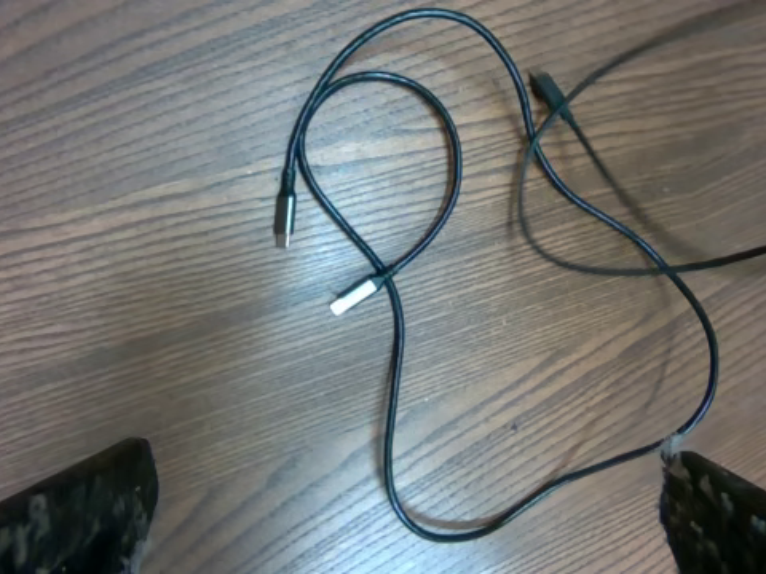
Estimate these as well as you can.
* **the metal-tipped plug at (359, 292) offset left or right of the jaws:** left: 32 millimeters
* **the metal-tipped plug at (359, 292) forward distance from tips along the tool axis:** 195 millimeters
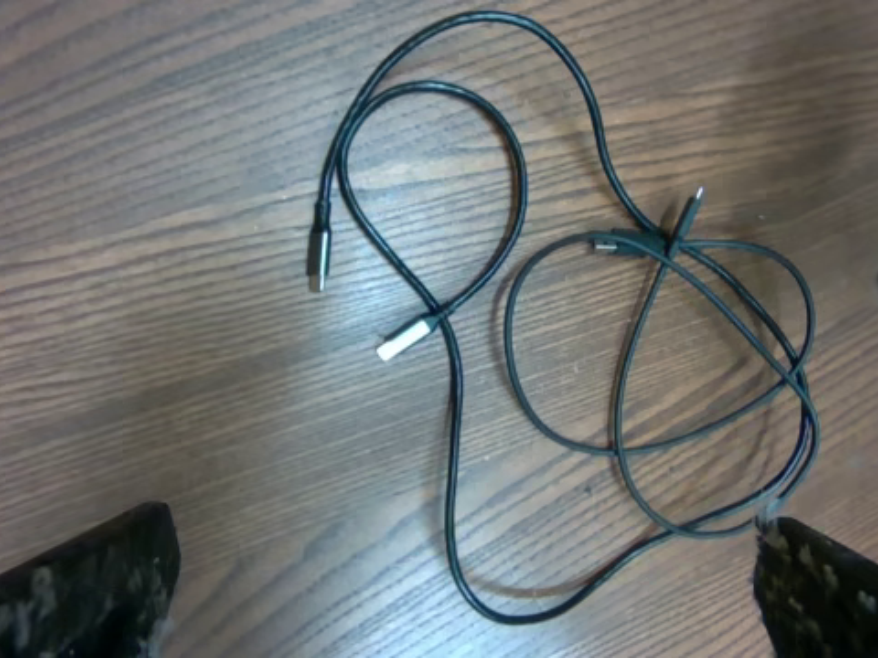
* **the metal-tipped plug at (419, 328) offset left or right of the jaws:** left: 28 millimeters
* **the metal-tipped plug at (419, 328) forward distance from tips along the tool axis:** 197 millimeters
